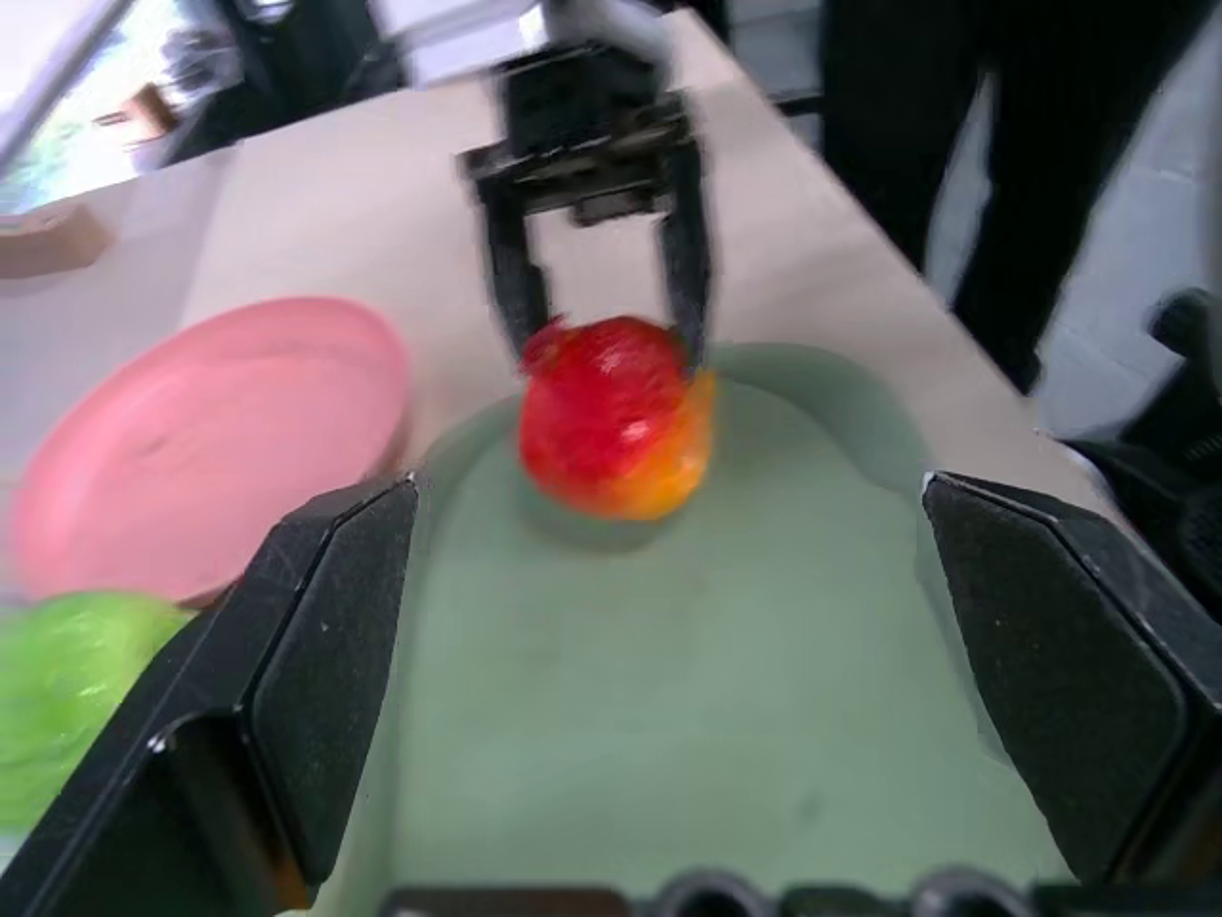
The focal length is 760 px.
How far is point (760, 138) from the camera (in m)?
0.453
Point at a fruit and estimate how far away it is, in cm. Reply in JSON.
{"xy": [613, 434], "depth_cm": 24.2}
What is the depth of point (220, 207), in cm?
57.0
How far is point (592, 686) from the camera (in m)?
0.242
